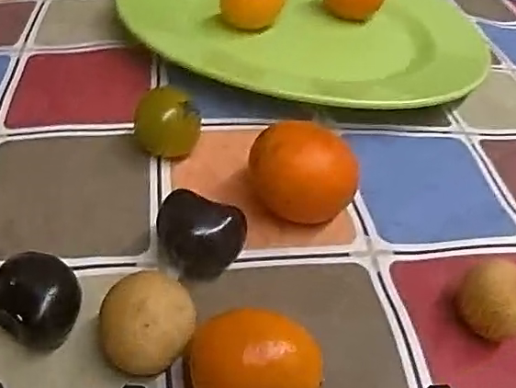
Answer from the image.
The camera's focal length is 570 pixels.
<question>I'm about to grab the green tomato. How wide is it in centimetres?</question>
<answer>2.7 cm</answer>
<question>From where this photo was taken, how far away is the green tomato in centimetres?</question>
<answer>21.0 cm</answer>
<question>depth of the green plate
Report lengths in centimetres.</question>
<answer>29.4 cm</answer>
